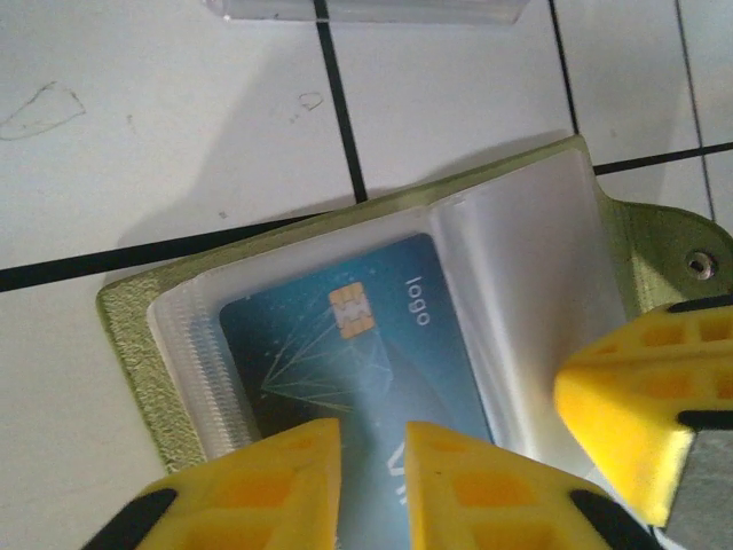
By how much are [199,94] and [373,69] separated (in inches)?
1.91

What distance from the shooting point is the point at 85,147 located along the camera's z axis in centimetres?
8.7

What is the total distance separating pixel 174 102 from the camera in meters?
0.096

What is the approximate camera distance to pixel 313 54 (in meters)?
0.114

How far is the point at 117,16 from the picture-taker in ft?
0.300

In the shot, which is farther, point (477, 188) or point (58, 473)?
point (477, 188)

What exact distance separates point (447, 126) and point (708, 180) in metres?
0.170

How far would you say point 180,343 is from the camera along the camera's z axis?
91 millimetres

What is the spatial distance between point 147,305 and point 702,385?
0.121 meters

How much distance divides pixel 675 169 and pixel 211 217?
20.9cm

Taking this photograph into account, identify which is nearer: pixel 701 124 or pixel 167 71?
pixel 167 71

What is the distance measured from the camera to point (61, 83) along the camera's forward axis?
0.086 m

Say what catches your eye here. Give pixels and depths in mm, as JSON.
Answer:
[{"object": "blue credit card", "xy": [344, 344], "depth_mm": 99}]

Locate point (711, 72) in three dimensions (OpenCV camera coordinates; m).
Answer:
(0.178, -0.105, 0.230)

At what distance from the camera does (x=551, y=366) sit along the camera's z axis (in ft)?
0.446

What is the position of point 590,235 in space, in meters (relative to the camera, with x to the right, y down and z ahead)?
(0.076, -0.014, 0.151)

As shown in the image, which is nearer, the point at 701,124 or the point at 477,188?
the point at 477,188

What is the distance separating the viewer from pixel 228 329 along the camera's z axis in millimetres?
90
